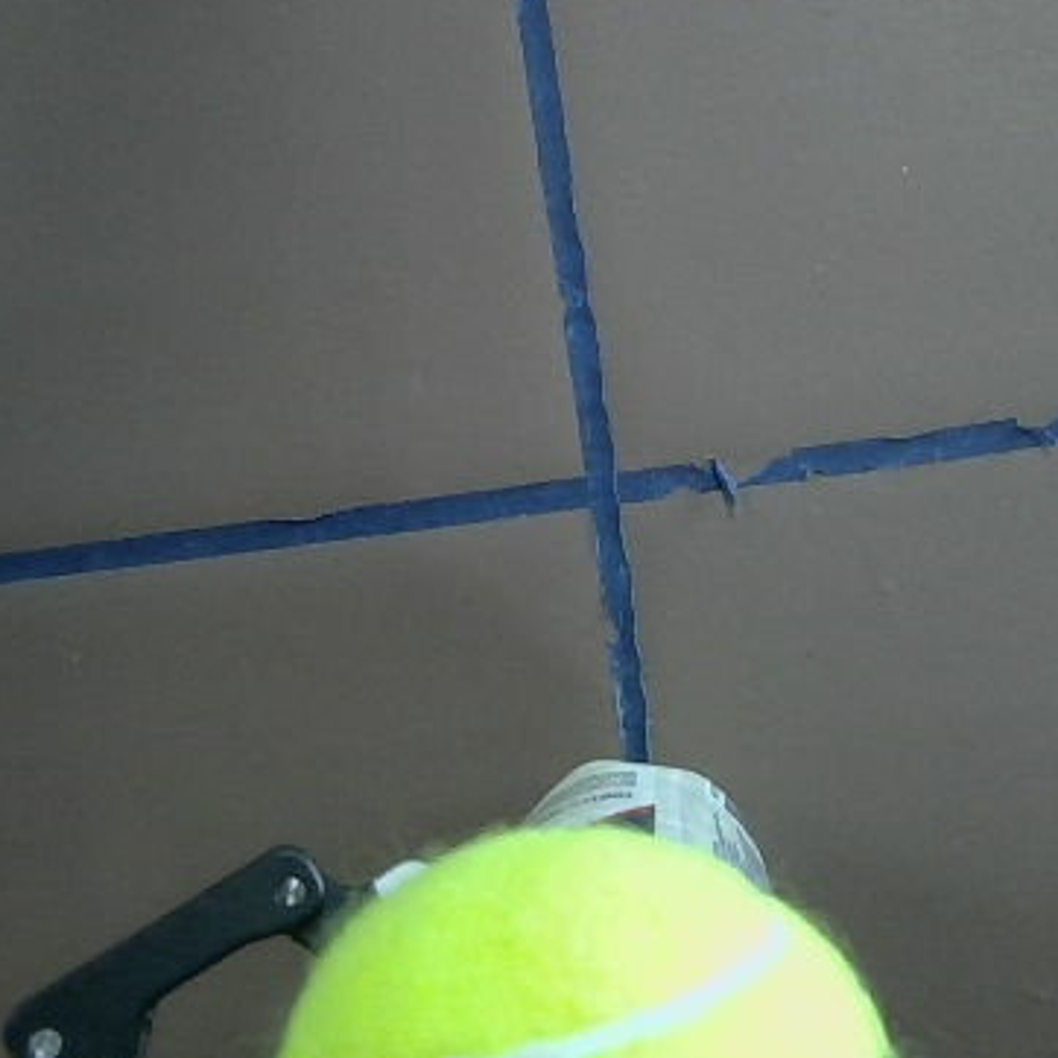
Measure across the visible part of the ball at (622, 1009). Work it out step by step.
Actual size ≈ 6.7 cm
Endpoints: (296, 1009), (875, 1009)
Size in the image = 875 - 296 = 579 px
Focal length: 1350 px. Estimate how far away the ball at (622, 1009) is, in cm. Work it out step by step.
Distance = focal length × actual size / size in the image = 1350 × 6.7 / 579 = 15.6 cm
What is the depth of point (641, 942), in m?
0.151
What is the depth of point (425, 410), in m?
0.434
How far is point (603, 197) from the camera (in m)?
0.429
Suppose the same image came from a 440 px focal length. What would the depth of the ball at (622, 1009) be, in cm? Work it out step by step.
Distance = focal length × actual size / size in the image = 440 × 6.7 / 579 = 5.1 cm
